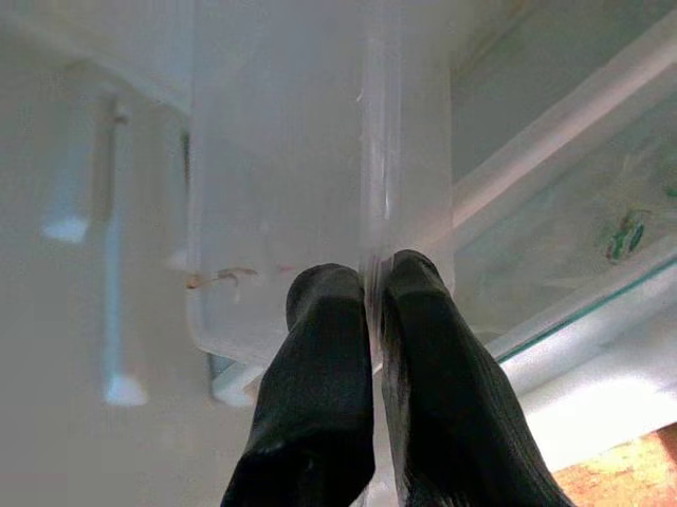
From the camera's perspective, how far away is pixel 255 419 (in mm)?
61

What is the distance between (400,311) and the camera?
73 mm

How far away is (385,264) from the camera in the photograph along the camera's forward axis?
9.4 cm

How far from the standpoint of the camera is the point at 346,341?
6.6 centimetres

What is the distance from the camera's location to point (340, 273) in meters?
0.090

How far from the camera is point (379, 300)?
89 millimetres

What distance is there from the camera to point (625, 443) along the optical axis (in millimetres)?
423

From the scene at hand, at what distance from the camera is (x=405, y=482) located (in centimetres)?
6.3
